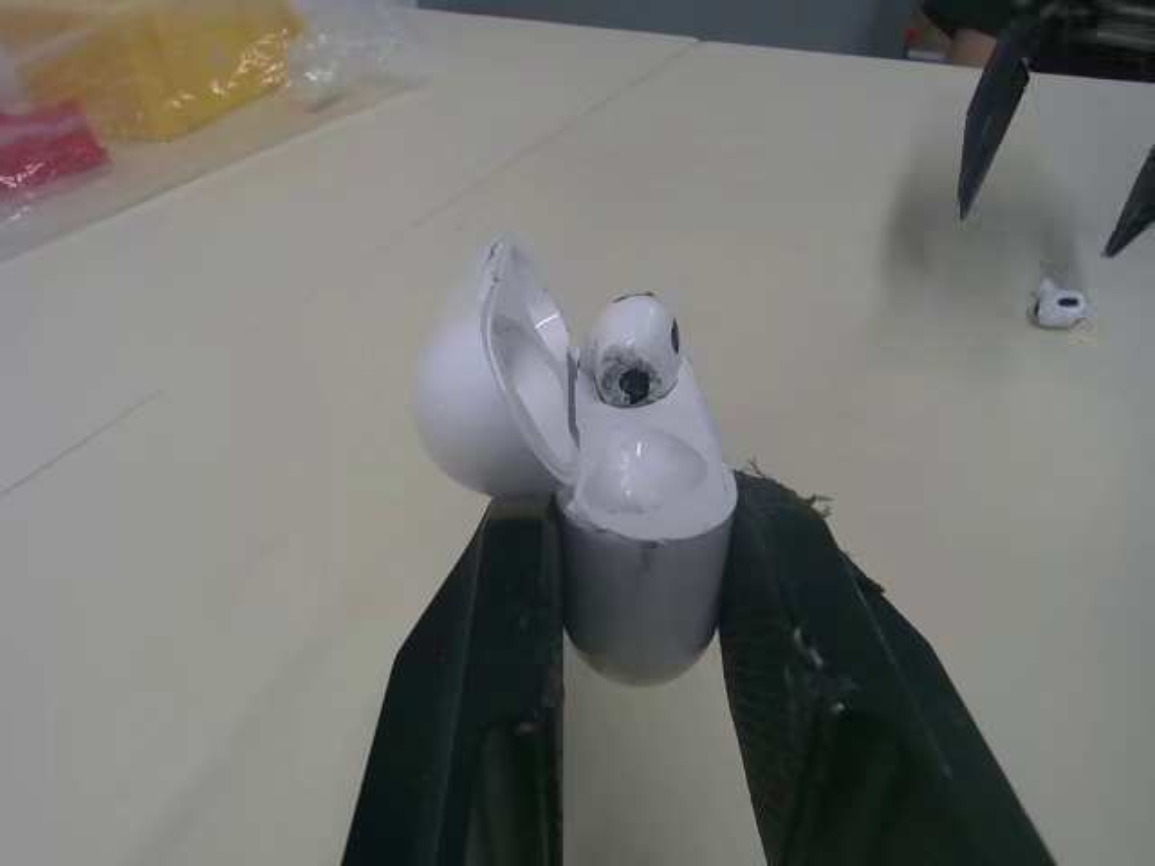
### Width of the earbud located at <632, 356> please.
1.3 cm

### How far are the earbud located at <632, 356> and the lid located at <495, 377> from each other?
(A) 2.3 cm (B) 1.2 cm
A

